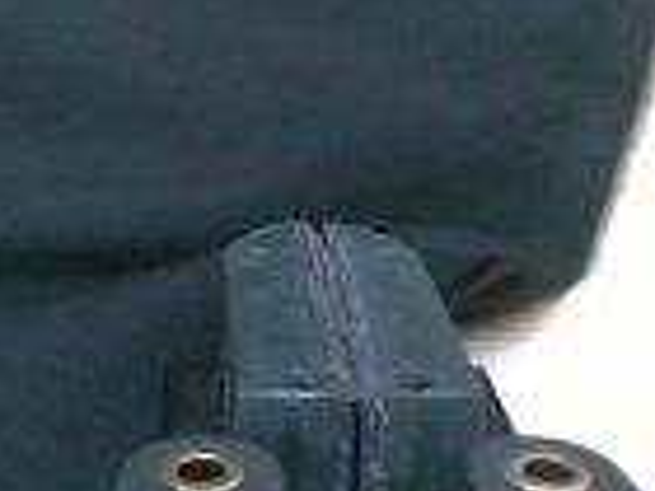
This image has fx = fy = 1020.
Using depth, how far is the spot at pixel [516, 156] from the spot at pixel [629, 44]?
Around 3.5 centimetres, point to point.
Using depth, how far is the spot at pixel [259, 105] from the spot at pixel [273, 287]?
Around 8.0 centimetres, point to point.
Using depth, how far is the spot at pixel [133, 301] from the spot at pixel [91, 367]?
Around 1.3 centimetres, point to point.
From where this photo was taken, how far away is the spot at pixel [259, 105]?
Close to 18.0 centimetres.
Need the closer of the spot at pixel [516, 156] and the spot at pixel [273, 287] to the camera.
The spot at pixel [273, 287] is nearer the lens.
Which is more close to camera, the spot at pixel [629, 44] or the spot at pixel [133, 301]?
It's the spot at pixel [133, 301].
